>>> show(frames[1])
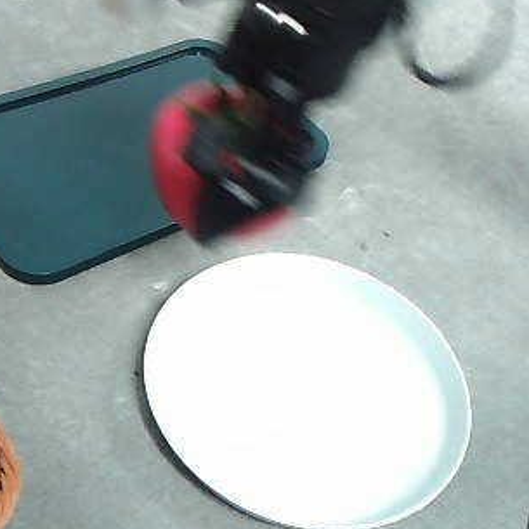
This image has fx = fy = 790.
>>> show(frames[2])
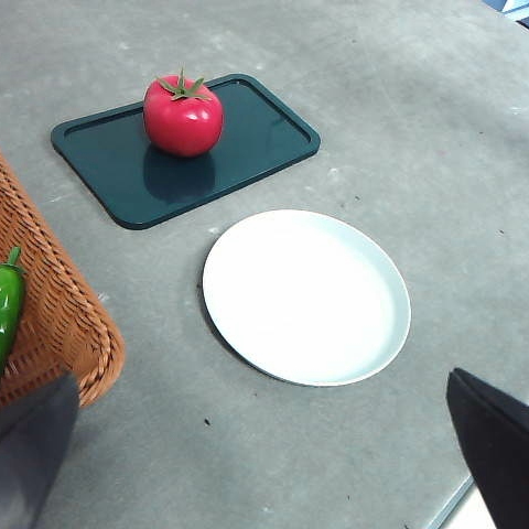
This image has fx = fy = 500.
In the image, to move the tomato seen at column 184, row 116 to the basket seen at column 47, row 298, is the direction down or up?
Down
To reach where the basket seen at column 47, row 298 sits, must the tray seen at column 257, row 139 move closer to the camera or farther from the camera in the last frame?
Closer
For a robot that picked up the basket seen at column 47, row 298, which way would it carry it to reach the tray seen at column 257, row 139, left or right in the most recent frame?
Right
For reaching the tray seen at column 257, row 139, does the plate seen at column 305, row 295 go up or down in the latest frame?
Up
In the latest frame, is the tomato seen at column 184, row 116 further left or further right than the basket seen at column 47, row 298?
Right
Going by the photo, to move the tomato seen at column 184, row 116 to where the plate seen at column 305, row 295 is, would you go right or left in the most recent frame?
Right
